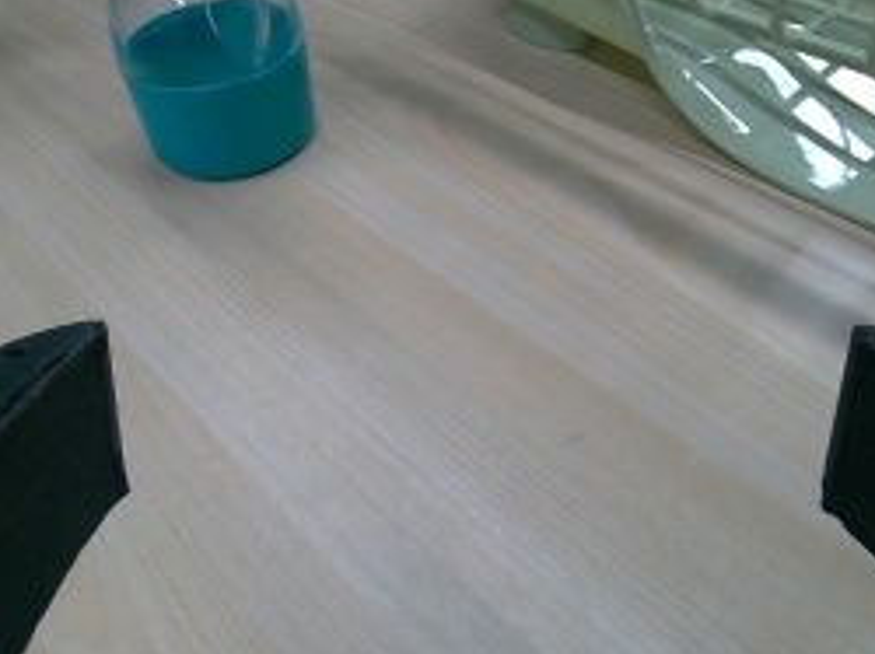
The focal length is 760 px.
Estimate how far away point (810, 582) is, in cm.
16.1
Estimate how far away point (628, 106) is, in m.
0.288
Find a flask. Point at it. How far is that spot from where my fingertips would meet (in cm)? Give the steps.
Where the fingertips would meet: pixel (461, 341), depth ≈ 11.2 cm
Flask: pixel (211, 43), depth ≈ 24.3 cm
Forward = object depth - fingertip depth = 24.3 - 11.2 = 13.1 cm
Right of the fingertips ≈ -6.9 cm
Down from the fingertips ≈ -8.8 cm
Straight-line distance = √(forward² + right² + down²) = √(13.1² + (-6.9)² + (-8.8)²) = 17.2 cm
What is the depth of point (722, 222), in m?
0.240
